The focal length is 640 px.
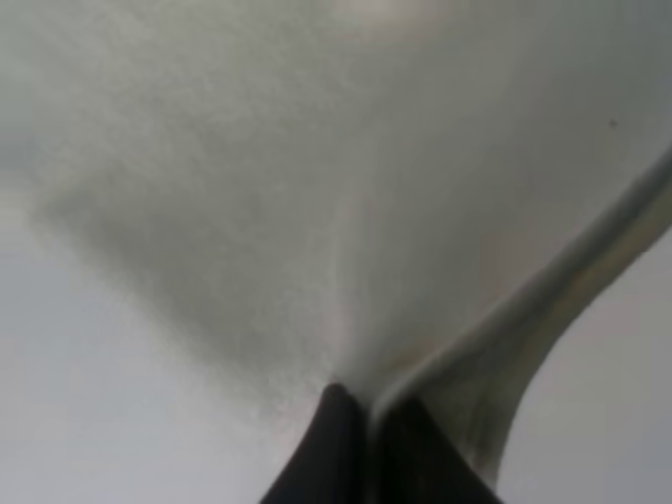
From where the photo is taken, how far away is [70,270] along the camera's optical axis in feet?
0.693

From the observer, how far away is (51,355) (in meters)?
0.217

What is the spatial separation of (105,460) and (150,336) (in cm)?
5.0

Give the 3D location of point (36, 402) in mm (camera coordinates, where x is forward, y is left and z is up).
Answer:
(219, 102, -53)

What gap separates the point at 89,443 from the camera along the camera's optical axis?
0.222 meters

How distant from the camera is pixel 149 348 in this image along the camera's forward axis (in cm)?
21.3

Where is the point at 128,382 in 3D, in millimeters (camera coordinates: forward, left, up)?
(217, 70, -45)

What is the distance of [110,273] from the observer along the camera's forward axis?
20.9cm

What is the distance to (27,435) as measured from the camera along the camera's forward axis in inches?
8.76

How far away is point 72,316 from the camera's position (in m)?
0.215

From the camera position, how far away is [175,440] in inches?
8.63

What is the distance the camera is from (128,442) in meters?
0.221

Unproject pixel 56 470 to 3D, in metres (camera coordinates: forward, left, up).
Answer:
(0.225, 0.097, -0.078)

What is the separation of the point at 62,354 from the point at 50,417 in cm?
2.3

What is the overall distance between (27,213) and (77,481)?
0.310 feet
